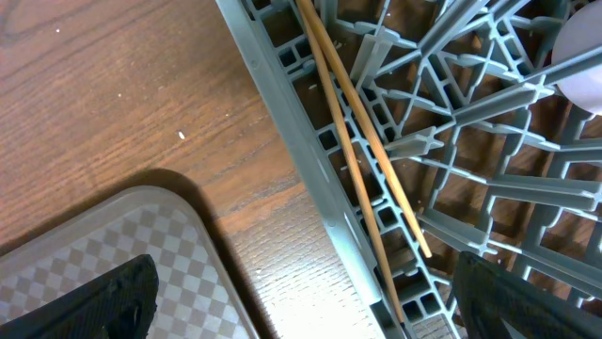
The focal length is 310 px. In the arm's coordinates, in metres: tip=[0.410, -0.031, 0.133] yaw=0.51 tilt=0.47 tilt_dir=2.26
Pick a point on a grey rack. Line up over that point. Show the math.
Grey rack: pixel (292, 61)
Where the gripper would land: (315, 219)
Offset right in the image: about -0.016 m
Offset up in the image: about 0.117 m
Image right, in the arm's axes = (cos(yaw), sin(yaw)) = (cos(0.51), sin(0.51)) = (0.873, 0.488)
Image up, in the arm's axes = (-sin(yaw), cos(yaw)) = (-0.488, 0.873)
Move = offset right * image right + offset up * image up = -0.016 * (0.873, 0.488) + 0.117 * (-0.488, 0.873) = (-0.071, 0.094) m
Goal = tip + move = (0.410, -0.031) + (-0.071, 0.094) = (0.339, 0.063) m
Distance to move = sqrt((-0.071)^2 + 0.094^2) = 0.118 m
Lined up before the move (within 0.02 m)? 0.118 >= 0.02, so no
